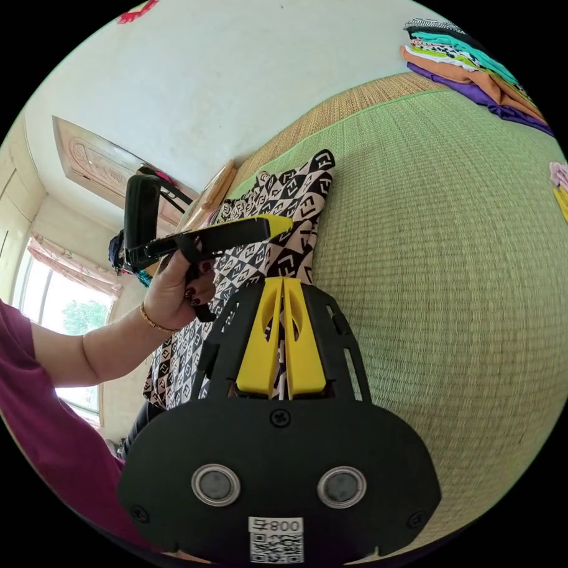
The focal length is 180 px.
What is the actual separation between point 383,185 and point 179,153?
1.252 m

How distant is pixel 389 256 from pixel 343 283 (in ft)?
0.209

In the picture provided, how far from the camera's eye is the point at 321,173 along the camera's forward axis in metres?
0.261

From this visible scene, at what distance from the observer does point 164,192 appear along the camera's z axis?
1.135m

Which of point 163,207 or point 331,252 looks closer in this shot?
point 331,252

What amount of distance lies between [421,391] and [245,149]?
1136 millimetres

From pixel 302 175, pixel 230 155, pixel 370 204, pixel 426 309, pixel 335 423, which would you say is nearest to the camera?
pixel 335 423

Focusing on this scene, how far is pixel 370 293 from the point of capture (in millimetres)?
179

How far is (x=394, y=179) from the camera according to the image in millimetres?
203

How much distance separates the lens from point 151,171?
947 millimetres

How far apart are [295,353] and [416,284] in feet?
0.492

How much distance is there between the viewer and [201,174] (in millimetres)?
1022

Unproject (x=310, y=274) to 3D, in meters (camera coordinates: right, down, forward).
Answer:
(0.036, -0.013, 0.242)

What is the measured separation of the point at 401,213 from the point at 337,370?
211 millimetres

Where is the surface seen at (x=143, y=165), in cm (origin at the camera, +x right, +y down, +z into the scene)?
(-109.0, -92.0, 91.7)

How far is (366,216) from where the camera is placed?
218 millimetres

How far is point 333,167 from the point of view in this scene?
266 millimetres

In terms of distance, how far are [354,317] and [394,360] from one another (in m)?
0.063

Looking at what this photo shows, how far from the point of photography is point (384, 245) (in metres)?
0.186

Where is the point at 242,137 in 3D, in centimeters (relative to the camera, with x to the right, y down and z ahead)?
(-21.7, -77.1, 72.9)

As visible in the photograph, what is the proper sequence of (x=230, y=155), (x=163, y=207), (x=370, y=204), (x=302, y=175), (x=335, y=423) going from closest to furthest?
(x=335, y=423) < (x=370, y=204) < (x=302, y=175) < (x=230, y=155) < (x=163, y=207)

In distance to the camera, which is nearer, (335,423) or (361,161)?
(335,423)

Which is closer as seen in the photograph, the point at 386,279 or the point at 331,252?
the point at 386,279
